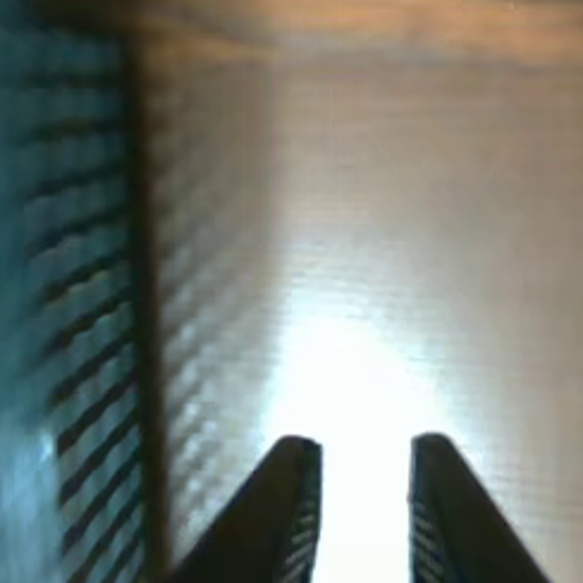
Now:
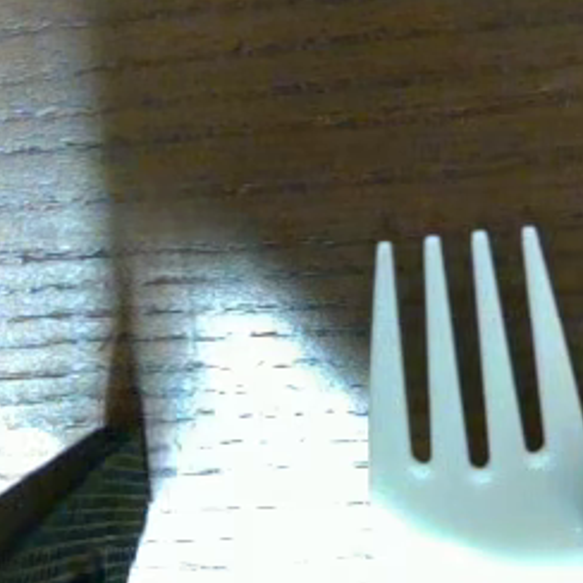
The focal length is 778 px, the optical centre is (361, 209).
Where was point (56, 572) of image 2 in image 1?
on the gripper
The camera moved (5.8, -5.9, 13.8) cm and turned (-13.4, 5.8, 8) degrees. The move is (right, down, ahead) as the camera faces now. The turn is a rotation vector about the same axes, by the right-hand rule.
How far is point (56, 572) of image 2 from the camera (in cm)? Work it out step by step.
Same point in image 1: it moves with the camera, so can't triangulate
Depth by eye ≈ 7.2 cm
